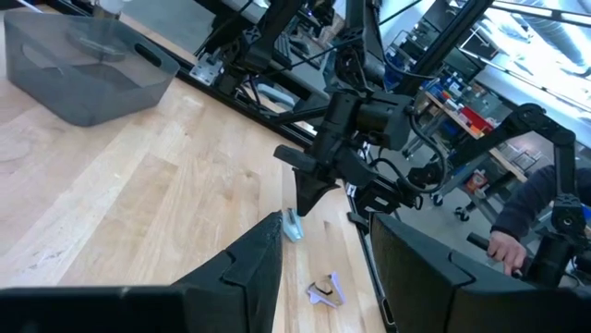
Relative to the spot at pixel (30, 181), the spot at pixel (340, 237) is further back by 26.5 cm.
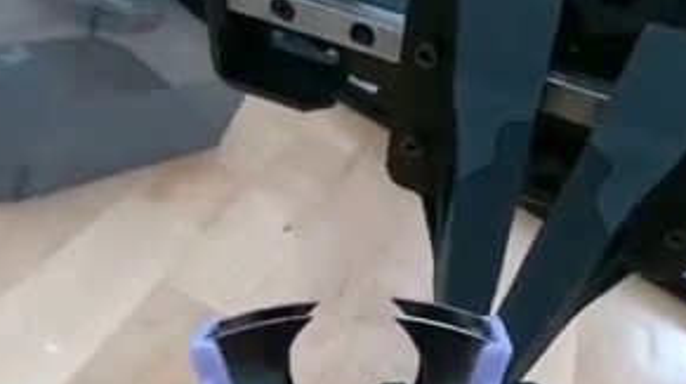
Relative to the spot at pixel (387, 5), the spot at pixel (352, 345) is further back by 21.5 cm.
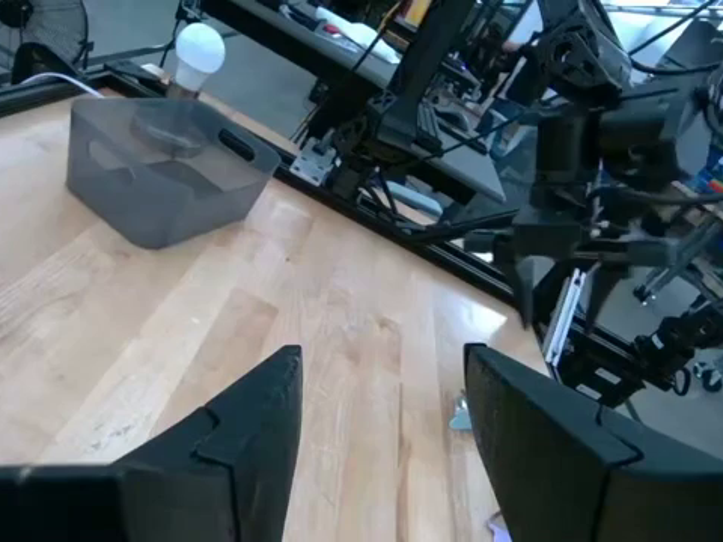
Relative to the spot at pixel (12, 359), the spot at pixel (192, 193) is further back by 12.7 cm.
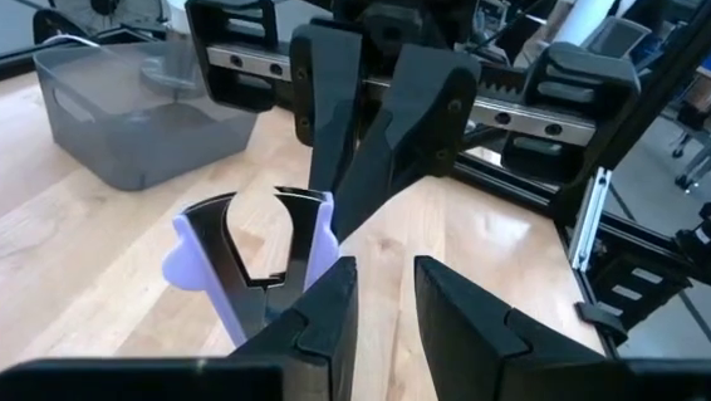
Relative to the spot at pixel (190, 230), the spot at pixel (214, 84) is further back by 9.3 cm.
